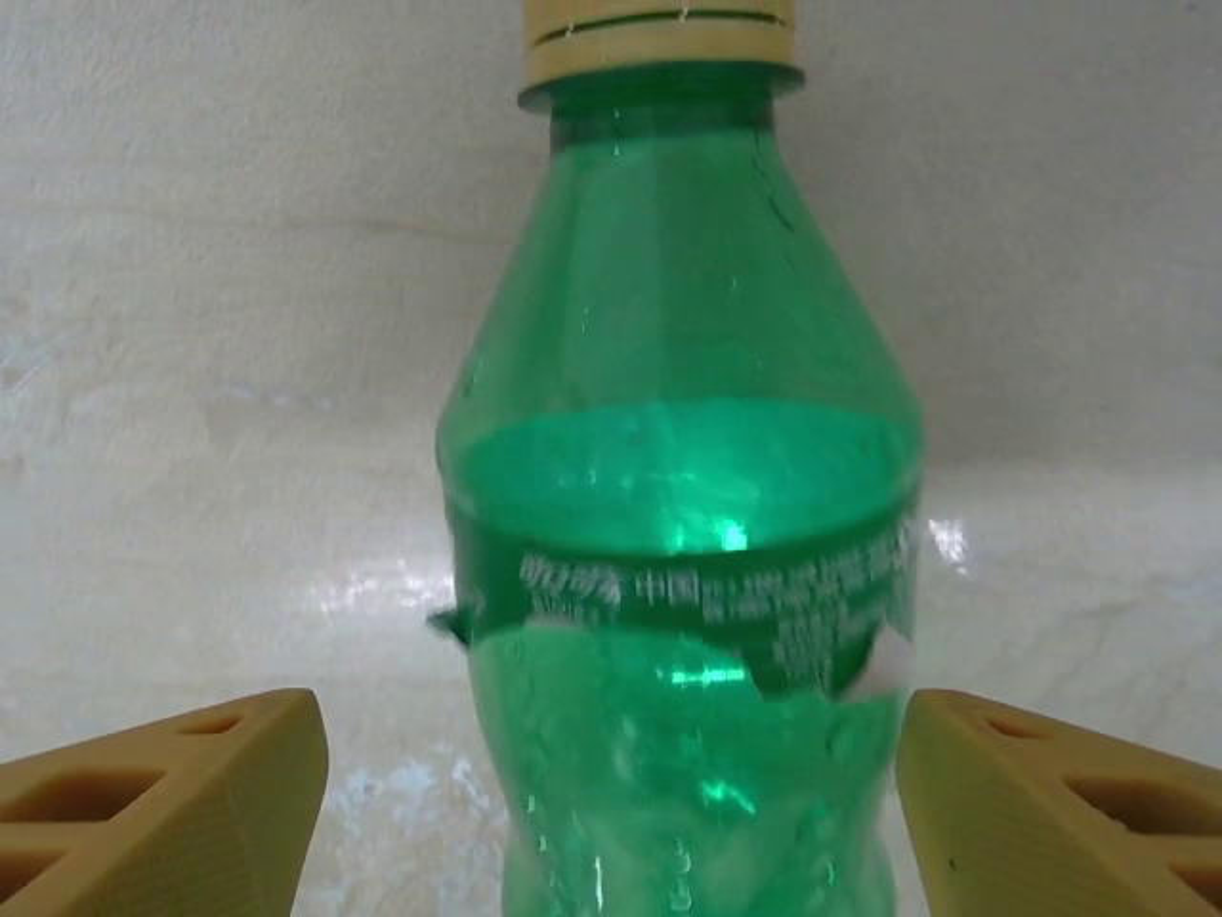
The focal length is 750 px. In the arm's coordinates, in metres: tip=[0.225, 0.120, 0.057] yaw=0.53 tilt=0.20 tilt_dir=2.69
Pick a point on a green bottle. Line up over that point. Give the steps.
Green bottle: pixel (678, 574)
Where the gripper would land: (612, 725)
Error right in the picture ~ 0.008 m
Error up in the picture ~ 0.028 m
Picture right, in the arm's axes = (cos(yaw), sin(yaw)) = (cos(0.53), sin(0.53)) = (0.863, 0.506)
Picture up, in the arm's axes = (-sin(yaw), cos(yaw)) = (-0.506, 0.863)
Move = error right * picture right + error up * picture up = 0.008 * (0.863, 0.506) + 0.028 * (-0.506, 0.863) = (-0.007, 0.028) m
New position = tip + move = (0.225, 0.120) + (-0.007, 0.028) = (0.218, 0.148) m
Distance to move = sqrt((-0.007)**2 + 0.028**2) = 0.029 m
Lined up before the move (within 0.02 m)? 0.029 >= 0.02, so no
